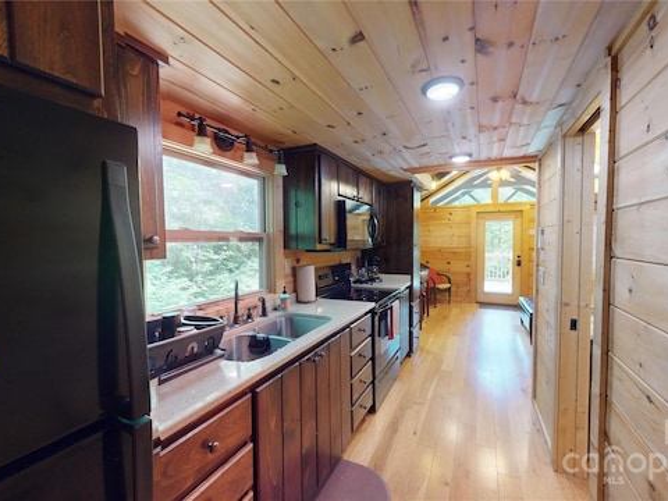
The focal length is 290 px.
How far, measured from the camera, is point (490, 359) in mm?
3475

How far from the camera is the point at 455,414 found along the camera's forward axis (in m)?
2.44

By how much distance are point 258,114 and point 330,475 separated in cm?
231

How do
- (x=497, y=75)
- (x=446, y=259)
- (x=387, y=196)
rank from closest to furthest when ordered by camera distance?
(x=497, y=75) < (x=387, y=196) < (x=446, y=259)

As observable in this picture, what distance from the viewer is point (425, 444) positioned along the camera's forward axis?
2115 mm

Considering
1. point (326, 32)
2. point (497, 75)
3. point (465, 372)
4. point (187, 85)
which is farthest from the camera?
point (465, 372)

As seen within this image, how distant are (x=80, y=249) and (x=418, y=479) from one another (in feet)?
7.05

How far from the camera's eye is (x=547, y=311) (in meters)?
2.04

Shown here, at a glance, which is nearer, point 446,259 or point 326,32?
point 326,32

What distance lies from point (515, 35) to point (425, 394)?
2839mm

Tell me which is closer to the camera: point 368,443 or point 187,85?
point 187,85

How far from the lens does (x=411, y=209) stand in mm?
3980

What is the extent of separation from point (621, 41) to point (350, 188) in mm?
2248

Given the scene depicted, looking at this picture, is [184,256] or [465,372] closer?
[184,256]

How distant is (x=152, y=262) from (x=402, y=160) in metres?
2.27

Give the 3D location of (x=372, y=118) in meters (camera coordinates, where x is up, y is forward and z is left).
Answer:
(0.84, 1.86, -0.26)

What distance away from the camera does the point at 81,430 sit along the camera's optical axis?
2.14 ft

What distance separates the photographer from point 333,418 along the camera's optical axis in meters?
1.89

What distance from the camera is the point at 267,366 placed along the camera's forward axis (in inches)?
53.4

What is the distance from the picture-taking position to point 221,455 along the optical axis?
3.87 ft

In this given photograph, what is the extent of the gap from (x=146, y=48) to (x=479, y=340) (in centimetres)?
461

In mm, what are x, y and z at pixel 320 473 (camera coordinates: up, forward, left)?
(-1327, 1763, 58)

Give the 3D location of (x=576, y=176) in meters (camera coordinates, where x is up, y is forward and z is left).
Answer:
(0.45, 1.62, -1.48)
